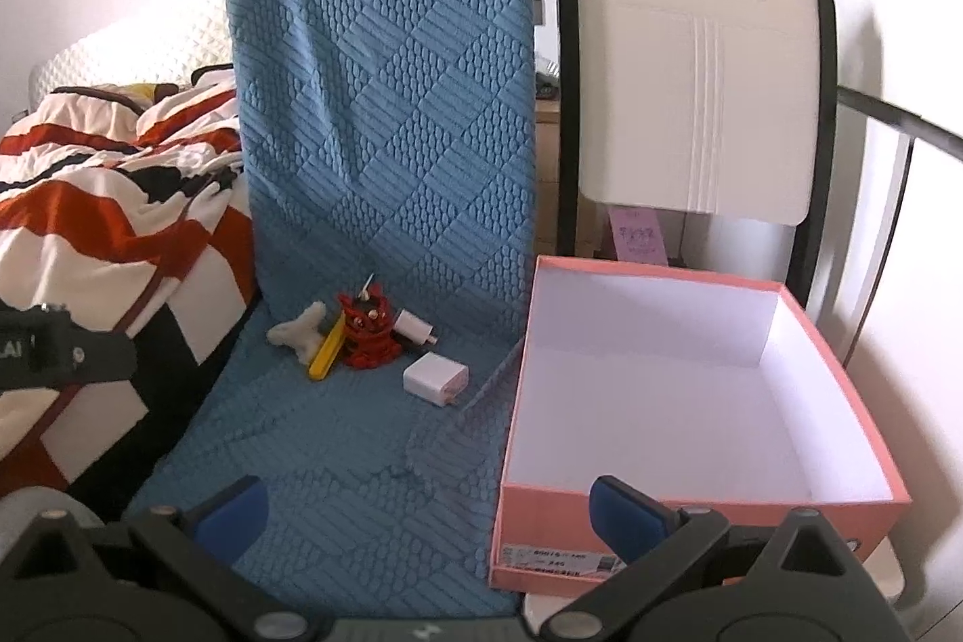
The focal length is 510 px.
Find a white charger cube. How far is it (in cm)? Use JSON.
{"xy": [438, 380], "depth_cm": 49.1}
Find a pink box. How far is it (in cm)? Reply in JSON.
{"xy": [690, 386], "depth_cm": 50.1}
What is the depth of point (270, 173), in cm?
53.3
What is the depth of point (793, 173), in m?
0.393
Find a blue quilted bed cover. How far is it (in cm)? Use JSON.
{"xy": [385, 62], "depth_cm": 45.0}
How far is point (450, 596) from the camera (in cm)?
33.3
